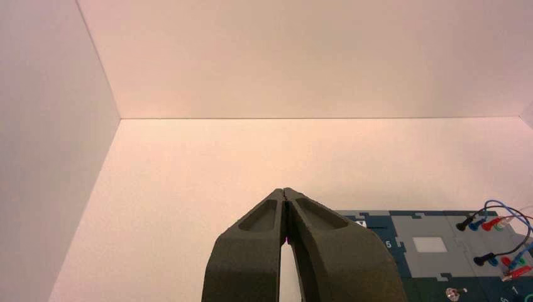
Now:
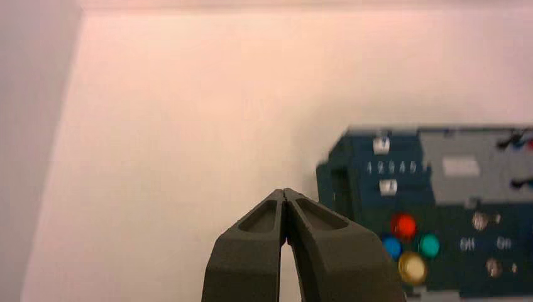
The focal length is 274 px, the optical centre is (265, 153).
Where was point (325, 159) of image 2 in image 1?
hidden
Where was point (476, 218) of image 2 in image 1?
[448, 293]
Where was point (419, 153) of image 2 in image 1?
[392, 233]
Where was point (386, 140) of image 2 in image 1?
[363, 222]
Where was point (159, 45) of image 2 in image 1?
[173, 141]
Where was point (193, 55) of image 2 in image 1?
[201, 149]
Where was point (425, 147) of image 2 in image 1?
[397, 227]
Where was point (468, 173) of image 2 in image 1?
[436, 251]
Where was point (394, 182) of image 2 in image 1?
hidden
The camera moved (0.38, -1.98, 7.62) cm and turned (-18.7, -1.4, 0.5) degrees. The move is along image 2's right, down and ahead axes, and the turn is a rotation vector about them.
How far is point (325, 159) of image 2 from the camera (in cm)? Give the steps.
Match in image 1: hidden, so can't triangulate
Estimated depth ≈ 45.7 cm
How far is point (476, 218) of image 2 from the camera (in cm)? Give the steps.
Match in image 1: (448, 293)
Lens distortion: small
Corrected for the turn = (448, 293) rotated by (18.7, 1.4, -0.5) degrees = (440, 193)
Disparity in x = 440 − 476 = -36 px
Pixels from centre = 440 − 265 = 175 px
Depth = (focal length × move right − pixels from centre × move ahead) / disparity = (274 × 0.38 − 175 × 7.62) / (-36) = (104.12 − 1333.5) / (-36) = -1229.38 / (-36) = 34.1 cm
